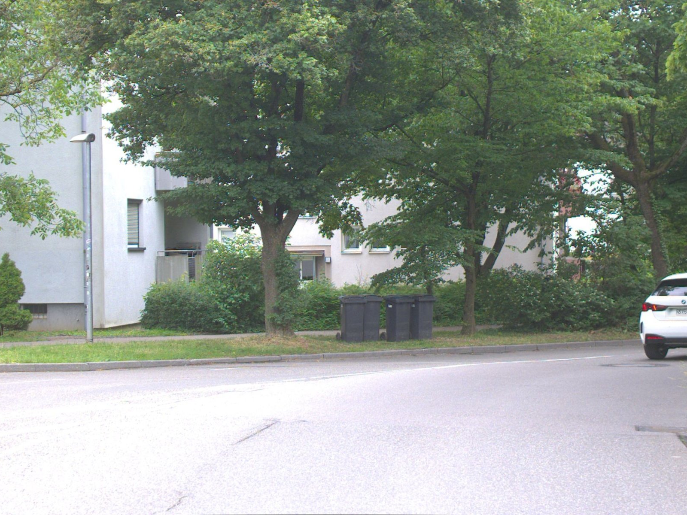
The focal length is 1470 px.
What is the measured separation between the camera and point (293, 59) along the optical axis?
74.1 ft

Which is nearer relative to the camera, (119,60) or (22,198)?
(119,60)

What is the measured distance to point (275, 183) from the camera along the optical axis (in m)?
26.0

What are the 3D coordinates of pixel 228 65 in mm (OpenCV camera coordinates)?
(-1760, -2925, 22500)

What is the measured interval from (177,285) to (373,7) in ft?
62.4

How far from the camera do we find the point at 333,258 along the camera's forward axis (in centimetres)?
5864

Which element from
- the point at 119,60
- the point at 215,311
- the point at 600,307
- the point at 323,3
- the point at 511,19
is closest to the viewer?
the point at 323,3

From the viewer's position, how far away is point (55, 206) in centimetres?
3136

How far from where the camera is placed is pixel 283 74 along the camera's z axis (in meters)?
26.5

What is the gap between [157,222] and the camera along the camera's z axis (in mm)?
40681

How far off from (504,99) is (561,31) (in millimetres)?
2347

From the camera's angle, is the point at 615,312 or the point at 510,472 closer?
the point at 510,472

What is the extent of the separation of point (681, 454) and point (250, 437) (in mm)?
3409

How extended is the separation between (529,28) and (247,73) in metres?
5.82

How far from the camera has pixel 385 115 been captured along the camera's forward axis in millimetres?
25663

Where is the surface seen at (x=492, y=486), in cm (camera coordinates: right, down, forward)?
(97, 149, 964)

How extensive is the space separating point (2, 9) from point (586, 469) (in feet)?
89.9

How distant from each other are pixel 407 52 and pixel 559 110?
3922 millimetres

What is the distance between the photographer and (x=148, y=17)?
23345 millimetres

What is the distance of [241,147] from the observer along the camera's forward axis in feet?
84.9

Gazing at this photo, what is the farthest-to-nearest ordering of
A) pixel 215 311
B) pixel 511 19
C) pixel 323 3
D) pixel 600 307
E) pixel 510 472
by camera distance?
pixel 215 311
pixel 600 307
pixel 511 19
pixel 323 3
pixel 510 472

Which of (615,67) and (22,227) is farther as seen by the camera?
(22,227)

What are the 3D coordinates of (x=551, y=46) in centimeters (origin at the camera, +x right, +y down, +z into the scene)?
(433, -437, 3078)
